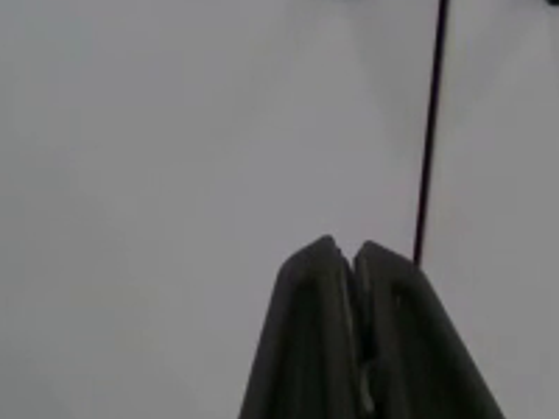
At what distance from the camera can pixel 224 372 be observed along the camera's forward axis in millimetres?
464

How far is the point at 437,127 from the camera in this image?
0.37m

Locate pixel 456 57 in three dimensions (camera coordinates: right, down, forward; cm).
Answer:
(6.8, -5.6, 35.3)

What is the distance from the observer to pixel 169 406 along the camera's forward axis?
483mm

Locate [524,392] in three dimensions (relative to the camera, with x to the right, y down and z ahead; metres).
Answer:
(0.125, 0.095, 0.460)

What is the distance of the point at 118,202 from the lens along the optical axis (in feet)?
1.33

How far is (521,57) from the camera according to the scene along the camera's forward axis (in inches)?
13.81

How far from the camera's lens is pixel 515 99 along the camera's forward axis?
362 millimetres

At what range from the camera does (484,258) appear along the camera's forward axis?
41.0 cm

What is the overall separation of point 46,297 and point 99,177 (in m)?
0.08

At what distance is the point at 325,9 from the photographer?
13.61 inches

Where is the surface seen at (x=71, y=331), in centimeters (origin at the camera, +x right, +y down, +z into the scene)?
(-10.3, 6.2, 45.4)

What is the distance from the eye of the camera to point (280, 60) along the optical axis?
0.36 metres

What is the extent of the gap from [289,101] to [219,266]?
9.3 cm

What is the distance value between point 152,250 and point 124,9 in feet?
0.38

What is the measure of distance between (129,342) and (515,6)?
0.796 feet

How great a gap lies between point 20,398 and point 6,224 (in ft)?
0.39

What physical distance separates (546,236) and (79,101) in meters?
0.21
